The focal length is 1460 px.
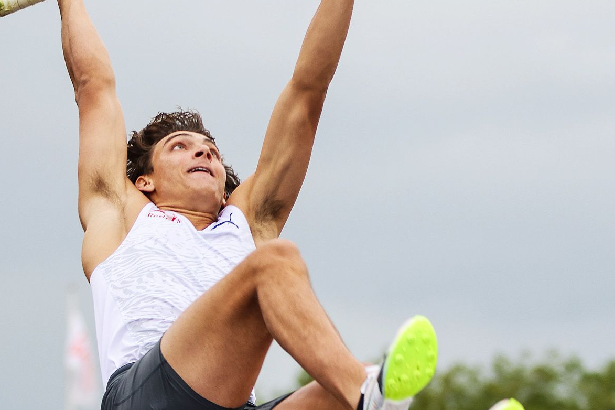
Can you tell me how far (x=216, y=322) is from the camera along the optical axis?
17.9 feet

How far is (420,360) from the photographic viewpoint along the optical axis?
194 inches

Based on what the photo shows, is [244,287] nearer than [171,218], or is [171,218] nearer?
[244,287]

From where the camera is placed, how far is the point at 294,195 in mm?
6959

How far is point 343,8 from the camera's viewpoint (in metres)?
6.88

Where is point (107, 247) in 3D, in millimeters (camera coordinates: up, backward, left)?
(-189, -6512, 895)

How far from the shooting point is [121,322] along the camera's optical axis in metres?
6.19

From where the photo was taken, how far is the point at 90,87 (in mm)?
7248

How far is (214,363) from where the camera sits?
217 inches

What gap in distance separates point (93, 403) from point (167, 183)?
33.6m

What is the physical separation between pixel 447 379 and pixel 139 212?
186 ft

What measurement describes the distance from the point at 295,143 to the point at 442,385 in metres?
56.6

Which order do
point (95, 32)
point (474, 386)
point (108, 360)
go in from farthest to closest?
point (474, 386), point (95, 32), point (108, 360)

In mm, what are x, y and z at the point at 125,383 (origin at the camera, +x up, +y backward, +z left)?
(-729, -5917, 745)

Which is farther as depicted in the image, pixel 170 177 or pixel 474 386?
pixel 474 386

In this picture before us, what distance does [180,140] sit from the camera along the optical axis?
6910 millimetres

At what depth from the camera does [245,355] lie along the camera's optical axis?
5.54 metres

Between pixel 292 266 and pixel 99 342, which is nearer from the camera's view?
pixel 292 266

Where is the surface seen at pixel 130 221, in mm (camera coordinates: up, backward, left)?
(-76, -6738, 818)

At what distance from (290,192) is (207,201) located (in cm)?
45

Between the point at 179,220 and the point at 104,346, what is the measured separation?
66 centimetres

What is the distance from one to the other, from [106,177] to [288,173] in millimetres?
856

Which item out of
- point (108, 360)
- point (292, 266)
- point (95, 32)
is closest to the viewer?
point (292, 266)
